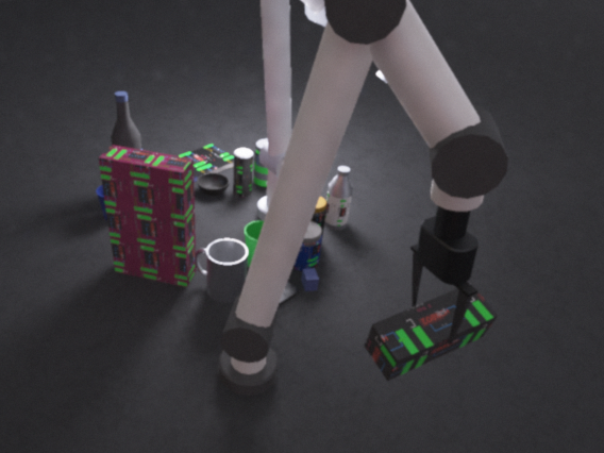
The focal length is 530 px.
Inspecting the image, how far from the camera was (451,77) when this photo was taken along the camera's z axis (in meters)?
0.63

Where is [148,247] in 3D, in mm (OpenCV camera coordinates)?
(-338, 45, 1135)

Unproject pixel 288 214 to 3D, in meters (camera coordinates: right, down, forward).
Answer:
(-0.020, -0.017, 0.747)

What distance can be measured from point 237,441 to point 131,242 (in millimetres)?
496

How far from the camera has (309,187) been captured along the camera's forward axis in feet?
2.37

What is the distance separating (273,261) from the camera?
2.622ft

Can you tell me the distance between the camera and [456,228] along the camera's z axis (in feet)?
2.39

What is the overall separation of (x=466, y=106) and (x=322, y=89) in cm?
16.9

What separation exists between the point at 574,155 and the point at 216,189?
1282mm

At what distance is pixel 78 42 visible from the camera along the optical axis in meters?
2.52

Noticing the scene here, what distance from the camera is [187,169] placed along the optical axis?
40.84 inches

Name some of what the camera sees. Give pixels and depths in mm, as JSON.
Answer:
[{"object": "bowl", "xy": [213, 183], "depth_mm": 1544}, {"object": "can", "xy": [242, 172], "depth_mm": 1461}, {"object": "box", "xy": [425, 333], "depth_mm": 831}, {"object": "block", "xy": [309, 280], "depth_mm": 1195}]

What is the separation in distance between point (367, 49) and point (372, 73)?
1.94 metres

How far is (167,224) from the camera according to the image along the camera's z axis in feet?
3.58

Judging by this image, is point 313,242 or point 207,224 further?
point 207,224

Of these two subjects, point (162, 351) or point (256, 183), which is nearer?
point (162, 351)

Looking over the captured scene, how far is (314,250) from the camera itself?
1237 millimetres
